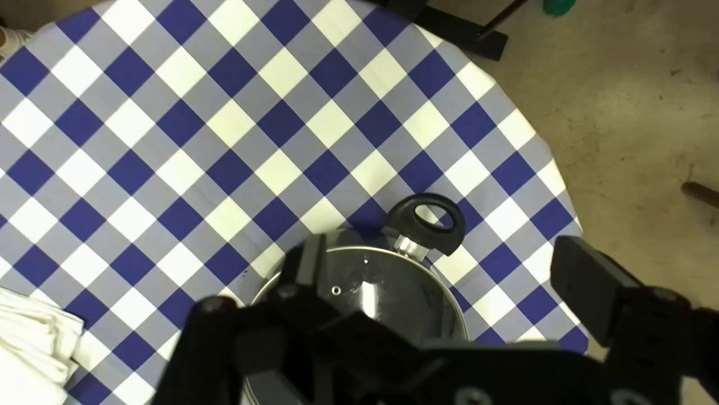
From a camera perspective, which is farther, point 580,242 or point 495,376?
point 580,242

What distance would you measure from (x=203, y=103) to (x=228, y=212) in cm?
13.5

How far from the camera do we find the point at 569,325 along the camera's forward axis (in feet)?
1.860

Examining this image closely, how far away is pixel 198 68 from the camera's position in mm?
480

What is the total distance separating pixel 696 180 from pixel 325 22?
1384 millimetres

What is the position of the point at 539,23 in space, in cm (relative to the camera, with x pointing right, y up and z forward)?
(51.8, 51.5, 118.4)

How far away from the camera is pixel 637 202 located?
4.309ft

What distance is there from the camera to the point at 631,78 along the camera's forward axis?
1.228 metres

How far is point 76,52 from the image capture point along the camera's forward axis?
474 millimetres

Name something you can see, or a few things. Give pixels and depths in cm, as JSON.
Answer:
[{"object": "lid", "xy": [409, 298], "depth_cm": 53.6}]

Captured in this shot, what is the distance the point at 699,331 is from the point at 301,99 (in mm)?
442

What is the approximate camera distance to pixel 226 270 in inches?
20.80

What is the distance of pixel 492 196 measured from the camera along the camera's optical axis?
0.525m

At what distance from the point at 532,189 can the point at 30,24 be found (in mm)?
1397

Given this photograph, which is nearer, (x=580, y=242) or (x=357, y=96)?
(x=580, y=242)

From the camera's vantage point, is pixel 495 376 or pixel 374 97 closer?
pixel 495 376

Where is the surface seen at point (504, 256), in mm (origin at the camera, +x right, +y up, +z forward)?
(191, -71, 543)

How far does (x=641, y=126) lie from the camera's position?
4.135 ft
